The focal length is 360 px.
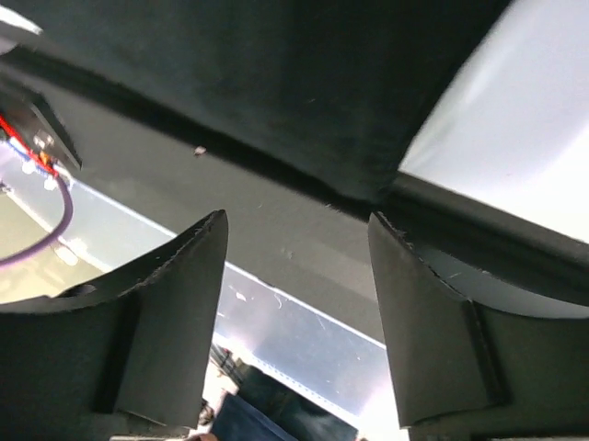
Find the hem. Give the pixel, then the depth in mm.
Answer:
(283, 149), 165 mm

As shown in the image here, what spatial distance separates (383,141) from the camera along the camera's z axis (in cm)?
13.4

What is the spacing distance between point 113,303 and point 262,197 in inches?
5.39

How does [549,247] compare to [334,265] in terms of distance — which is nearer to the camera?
[549,247]

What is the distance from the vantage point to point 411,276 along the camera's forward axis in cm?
9.9

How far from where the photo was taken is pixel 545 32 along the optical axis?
90mm

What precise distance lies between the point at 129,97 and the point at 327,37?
0.456 ft

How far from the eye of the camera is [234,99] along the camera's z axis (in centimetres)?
16.0

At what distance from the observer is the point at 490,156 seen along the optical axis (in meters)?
0.119

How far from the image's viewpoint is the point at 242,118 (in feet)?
0.544

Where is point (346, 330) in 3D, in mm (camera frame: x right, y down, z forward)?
(46, 97, 266)

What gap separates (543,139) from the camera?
0.349 feet

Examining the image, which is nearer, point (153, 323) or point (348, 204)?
point (153, 323)

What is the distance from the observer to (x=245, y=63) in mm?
142

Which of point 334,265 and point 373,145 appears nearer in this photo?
point 373,145

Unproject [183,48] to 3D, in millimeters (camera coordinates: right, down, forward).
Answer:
(-44, -67, 155)

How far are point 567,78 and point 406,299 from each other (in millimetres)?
75

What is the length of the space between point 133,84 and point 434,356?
0.633 feet
